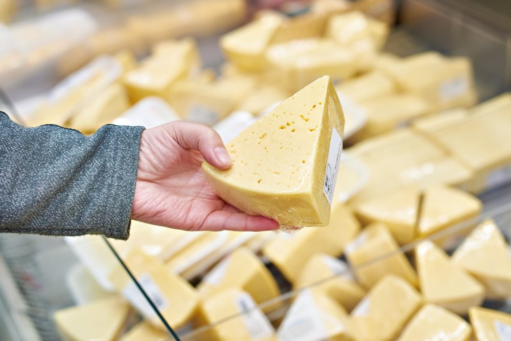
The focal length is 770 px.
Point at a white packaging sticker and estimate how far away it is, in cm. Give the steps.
Location: (332, 164)
Opposite edges: (330, 204), (336, 130)
Span in the image = √((336 − 330)² + (204 − 130)²) = 74 px
True span ≈ 6.2 cm
Depth = focal length × true span / span in the image = 770 × 6.2 / 74 = 64.5 cm
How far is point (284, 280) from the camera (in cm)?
86.8
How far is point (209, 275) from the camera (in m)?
0.85
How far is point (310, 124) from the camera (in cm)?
61.6
